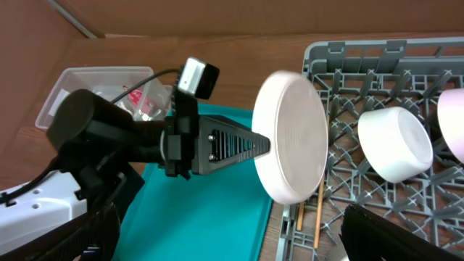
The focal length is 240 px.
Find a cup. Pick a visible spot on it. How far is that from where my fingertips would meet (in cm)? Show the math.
Where the fingertips would meet: pixel (229, 215), depth ≈ 9.5 cm
Cup: pixel (394, 137), depth ≈ 32.6 cm
Ahead = object depth - fingertip depth = 32.6 - 9.5 = 23.1 cm
Right of the fingertips ≈ 23.0 cm
Down from the fingertips ≈ -2.4 cm
Straight-line distance = √(ahead² + right² + down²) = √(23.1² + 23.0² + (-2.4)²) = 32.7 cm
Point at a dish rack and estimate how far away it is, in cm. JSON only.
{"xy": [370, 75], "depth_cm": 41.9}
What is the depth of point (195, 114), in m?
0.26
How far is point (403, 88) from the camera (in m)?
0.45
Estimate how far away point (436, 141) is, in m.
0.37
